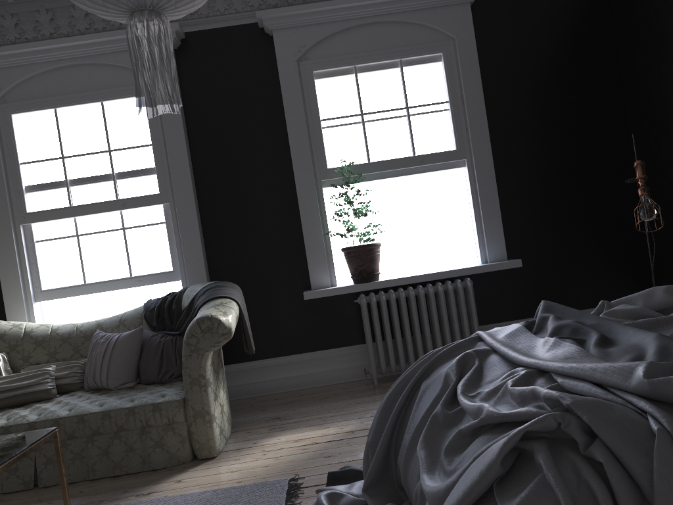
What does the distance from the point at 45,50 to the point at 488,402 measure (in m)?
5.04

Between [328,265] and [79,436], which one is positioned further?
[328,265]

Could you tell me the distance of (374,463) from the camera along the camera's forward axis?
8.85 feet

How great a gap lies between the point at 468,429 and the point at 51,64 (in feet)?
16.8

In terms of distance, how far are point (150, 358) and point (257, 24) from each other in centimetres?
321

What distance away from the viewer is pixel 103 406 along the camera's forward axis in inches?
154

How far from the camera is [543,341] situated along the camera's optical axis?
244 cm

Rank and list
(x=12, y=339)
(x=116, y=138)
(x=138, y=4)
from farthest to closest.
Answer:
(x=116, y=138), (x=12, y=339), (x=138, y=4)

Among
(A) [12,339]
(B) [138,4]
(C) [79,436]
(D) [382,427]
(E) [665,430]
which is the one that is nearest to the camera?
(E) [665,430]

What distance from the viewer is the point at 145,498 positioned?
3.30 meters

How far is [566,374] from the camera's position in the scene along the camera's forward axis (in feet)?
6.15

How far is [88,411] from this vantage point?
3.84 m

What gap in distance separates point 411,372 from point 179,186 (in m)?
3.24

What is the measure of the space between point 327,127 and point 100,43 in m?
2.16

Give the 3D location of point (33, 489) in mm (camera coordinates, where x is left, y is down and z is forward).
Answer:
(1954, 1451, 3753)

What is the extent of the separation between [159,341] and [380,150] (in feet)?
8.55

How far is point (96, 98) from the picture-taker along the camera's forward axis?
531cm

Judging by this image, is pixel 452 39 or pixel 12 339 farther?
pixel 452 39

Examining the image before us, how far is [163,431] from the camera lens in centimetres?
382

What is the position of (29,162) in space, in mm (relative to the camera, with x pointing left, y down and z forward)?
(2800, -932, 5322)

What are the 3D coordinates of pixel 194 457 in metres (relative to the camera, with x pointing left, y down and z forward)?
(0.95, 1.30, 3.90)

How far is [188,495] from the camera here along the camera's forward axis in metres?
3.23

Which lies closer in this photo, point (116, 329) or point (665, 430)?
point (665, 430)
